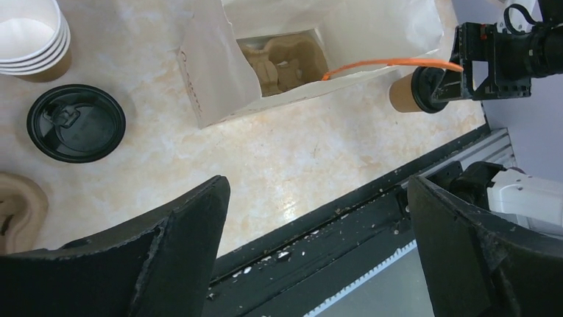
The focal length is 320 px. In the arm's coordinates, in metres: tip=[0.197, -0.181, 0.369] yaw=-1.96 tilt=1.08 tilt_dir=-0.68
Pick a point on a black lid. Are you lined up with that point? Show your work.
Black lid: pixel (76, 119)
Where the gripper would land if lowered vertically: (200, 182)
Gap right in the image ≈ -0.148 m
Gap up in the image ≈ 0.073 m
Image right, in the arm's axes = (cos(yaw), sin(yaw)) = (cos(-1.96), sin(-1.96)) = (-0.379, -0.925)
Image up, in the arm's axes = (-sin(yaw), cos(yaw)) = (0.925, -0.379)
Move = gap right * image right + gap up * image up = -0.148 * (-0.379, -0.925) + 0.073 * (0.925, -0.379) = (0.124, 0.109) m
Goal = tip + move = (0.197, -0.181) + (0.124, 0.109) = (0.321, -0.072) m
Length of the move = sqrt(0.124^2 + 0.109^2) = 0.165 m
Lined up (within 0.02 m)? 0.165 >= 0.02, so no
